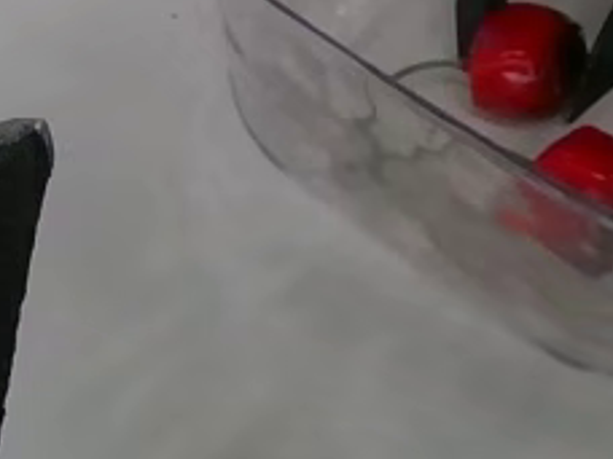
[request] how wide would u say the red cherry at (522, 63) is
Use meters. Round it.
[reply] 0.03m
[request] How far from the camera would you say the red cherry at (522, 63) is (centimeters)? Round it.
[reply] 25cm
